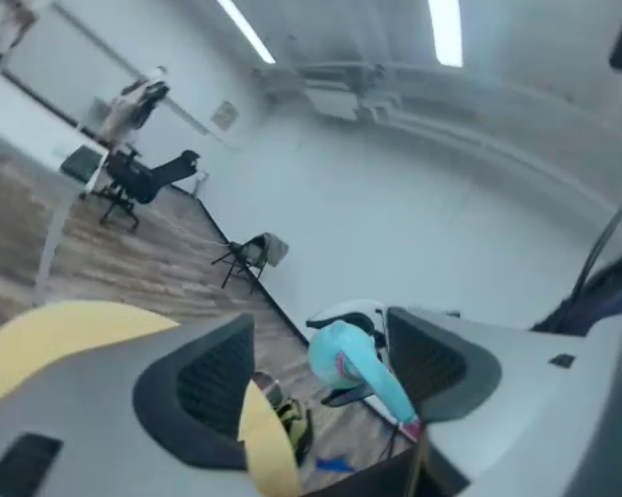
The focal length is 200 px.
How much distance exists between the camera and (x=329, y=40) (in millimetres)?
2323

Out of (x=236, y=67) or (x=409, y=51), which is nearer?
(x=409, y=51)

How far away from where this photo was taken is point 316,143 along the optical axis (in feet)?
12.265

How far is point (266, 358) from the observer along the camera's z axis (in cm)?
207.7

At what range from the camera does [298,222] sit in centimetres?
343.6

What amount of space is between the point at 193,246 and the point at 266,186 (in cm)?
190.2

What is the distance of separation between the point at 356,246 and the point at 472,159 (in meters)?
2.218

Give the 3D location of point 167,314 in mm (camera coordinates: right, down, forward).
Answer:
(-1248, 621, 1592)

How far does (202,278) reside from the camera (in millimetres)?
2518

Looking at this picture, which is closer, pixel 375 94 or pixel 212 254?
pixel 375 94

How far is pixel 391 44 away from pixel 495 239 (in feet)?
10.294

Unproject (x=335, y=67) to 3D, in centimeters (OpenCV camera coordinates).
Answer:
(36.7, -290.4, 244.3)

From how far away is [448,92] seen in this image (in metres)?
1.995

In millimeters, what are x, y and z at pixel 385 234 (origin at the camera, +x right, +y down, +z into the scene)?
(1046, -179, 2715)

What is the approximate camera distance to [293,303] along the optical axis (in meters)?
3.097

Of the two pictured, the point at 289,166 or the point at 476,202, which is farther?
the point at 289,166

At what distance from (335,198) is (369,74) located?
88.72 inches

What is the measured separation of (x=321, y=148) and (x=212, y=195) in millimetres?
3140

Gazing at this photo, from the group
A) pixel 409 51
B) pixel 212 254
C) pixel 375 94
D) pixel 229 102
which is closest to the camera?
pixel 409 51

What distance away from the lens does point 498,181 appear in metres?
2.074

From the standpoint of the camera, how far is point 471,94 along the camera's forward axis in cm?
185.4

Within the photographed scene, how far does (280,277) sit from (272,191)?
1746mm

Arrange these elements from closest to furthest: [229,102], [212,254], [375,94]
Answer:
[375,94] → [212,254] → [229,102]
